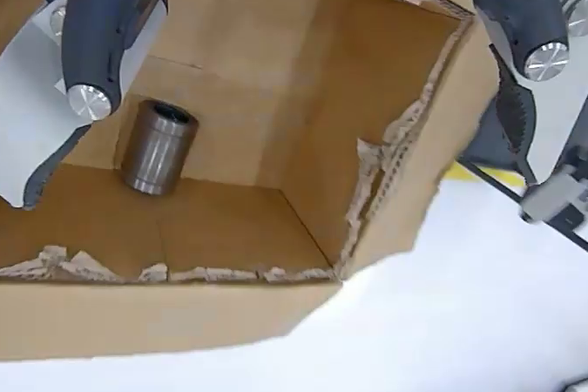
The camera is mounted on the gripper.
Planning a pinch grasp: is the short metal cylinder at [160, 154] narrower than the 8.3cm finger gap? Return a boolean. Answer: true
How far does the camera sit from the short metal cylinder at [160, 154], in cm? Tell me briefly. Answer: It's roughly 35.9cm from the lens.
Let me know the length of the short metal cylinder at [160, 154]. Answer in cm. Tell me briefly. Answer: Maybe 8.4cm.
